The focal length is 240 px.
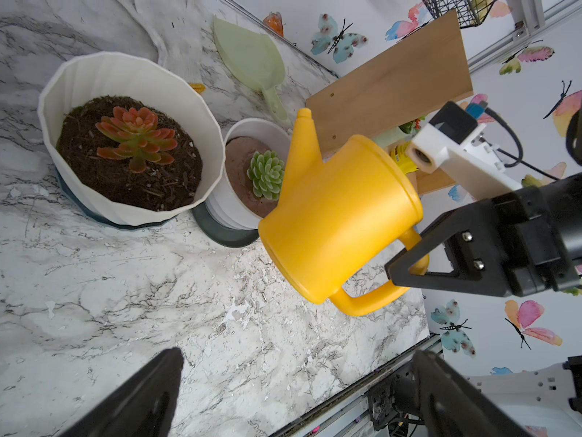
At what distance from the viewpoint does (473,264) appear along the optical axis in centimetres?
17.3

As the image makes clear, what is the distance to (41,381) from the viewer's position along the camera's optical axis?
0.763 ft

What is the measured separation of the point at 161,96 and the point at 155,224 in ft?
0.466

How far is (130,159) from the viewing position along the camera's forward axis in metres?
0.248

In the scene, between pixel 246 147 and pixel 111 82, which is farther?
pixel 246 147

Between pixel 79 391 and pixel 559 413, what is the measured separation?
56.1 centimetres

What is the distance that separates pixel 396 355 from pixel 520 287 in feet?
1.764

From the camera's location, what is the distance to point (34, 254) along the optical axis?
24.8 cm

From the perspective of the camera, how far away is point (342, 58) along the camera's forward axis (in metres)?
0.689

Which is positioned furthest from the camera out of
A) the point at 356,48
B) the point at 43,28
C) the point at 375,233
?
the point at 356,48

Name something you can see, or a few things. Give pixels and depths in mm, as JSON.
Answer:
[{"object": "green succulent", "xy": [264, 174], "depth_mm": 313}, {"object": "reddish succulent", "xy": [135, 136], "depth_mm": 225}]

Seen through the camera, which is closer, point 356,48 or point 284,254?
point 284,254

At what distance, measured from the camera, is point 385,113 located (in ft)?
1.429

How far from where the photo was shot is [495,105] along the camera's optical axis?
27.63 inches

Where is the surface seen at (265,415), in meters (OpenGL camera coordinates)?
(-0.038, -0.272, -0.358)

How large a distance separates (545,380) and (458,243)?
32.6 cm

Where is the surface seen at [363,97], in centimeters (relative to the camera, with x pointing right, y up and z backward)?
(14.1, 21.8, -47.1)

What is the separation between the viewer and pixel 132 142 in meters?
0.227
